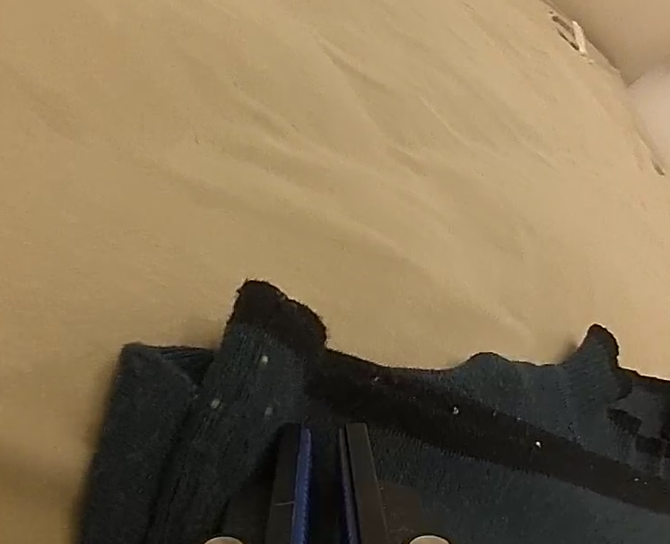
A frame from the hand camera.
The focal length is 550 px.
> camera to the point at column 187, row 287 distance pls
Depth: 5.3 inches.
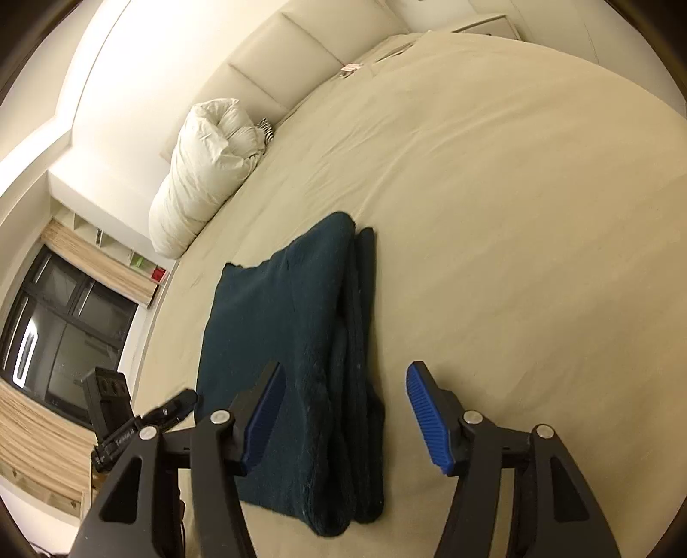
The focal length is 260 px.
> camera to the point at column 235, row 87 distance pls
Depth: 43.5 inches.
